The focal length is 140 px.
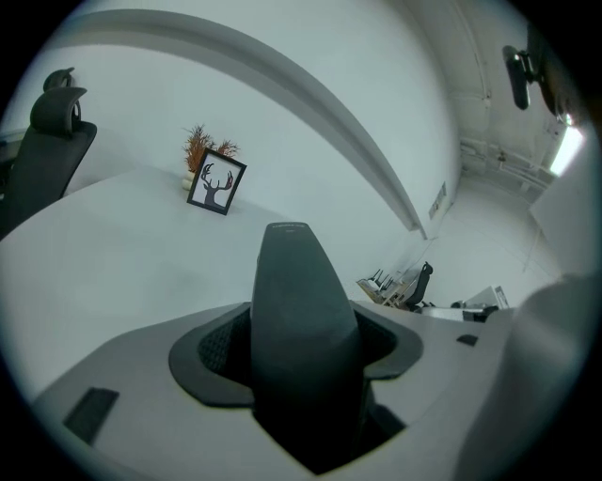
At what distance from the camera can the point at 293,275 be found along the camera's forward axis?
4.10 inches

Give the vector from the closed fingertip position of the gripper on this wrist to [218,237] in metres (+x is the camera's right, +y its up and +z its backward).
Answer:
(-0.228, 0.056, -0.244)

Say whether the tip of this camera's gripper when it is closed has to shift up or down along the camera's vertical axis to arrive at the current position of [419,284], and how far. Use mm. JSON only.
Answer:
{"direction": "down", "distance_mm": 629}

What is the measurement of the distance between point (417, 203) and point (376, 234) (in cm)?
53.5

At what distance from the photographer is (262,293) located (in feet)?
0.307

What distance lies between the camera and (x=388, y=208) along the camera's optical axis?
49.43 inches

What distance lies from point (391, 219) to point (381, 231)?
18.0 cm

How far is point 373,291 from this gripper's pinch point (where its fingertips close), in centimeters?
191.4

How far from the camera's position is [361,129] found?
0.631 metres

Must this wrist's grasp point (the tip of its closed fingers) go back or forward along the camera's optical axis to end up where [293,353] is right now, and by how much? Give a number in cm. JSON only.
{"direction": "back", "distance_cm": 4.8}

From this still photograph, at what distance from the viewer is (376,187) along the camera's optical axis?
3.467ft

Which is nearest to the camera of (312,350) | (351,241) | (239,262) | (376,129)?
(312,350)

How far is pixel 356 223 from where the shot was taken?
3.831ft

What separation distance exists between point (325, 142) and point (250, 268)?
0.792 meters

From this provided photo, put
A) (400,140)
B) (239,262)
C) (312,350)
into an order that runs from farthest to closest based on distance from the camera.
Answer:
(400,140)
(239,262)
(312,350)

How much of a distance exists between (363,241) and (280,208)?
943 millimetres

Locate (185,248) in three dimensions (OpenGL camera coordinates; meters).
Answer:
(-0.241, -0.022, -0.253)

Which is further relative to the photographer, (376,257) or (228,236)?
(376,257)

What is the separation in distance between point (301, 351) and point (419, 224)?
7.030 feet

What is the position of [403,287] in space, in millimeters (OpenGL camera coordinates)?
(1336, -635, -1553)

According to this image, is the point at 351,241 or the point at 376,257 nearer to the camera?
the point at 351,241

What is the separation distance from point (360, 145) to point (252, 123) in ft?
2.201

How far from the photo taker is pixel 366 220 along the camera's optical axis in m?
1.208

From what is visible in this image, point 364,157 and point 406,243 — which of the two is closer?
point 364,157

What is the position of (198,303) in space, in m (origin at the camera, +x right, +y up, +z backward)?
(-0.156, -0.101, -0.178)

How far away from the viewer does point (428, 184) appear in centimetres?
112.7

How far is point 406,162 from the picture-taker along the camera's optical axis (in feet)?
2.799
